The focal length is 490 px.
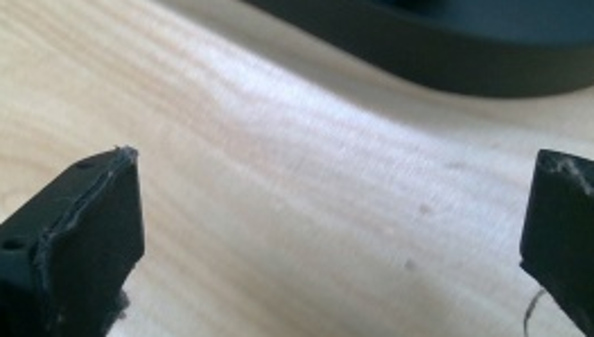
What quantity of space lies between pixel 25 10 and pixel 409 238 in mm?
148

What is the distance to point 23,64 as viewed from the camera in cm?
15.9

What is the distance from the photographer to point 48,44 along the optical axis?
16.1 cm

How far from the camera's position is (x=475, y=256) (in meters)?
0.134

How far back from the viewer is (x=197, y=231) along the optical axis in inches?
5.46

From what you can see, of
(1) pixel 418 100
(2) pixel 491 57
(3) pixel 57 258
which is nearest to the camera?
(3) pixel 57 258

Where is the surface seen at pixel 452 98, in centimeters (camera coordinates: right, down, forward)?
(4.7, -2.1, 14.9)

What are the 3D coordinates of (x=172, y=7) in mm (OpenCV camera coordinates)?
(-42, -54, 164)

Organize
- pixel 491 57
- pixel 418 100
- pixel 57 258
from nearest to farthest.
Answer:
pixel 57 258 < pixel 491 57 < pixel 418 100

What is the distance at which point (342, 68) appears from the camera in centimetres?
15.4

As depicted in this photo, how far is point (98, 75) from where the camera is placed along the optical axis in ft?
0.513

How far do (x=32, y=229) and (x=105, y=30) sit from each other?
0.113m

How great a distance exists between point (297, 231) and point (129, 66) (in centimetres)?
7.6

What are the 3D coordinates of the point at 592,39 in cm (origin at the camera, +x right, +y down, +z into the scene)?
(9.3, -4.0, 15.3)

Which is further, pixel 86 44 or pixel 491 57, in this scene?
pixel 86 44

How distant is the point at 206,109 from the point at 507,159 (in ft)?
0.297

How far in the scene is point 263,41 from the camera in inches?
6.24

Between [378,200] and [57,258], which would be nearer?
[57,258]

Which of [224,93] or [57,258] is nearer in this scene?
[57,258]

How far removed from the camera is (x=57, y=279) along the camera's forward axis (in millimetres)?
67

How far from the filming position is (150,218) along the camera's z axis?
0.140m

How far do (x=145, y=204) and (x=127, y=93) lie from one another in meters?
0.037
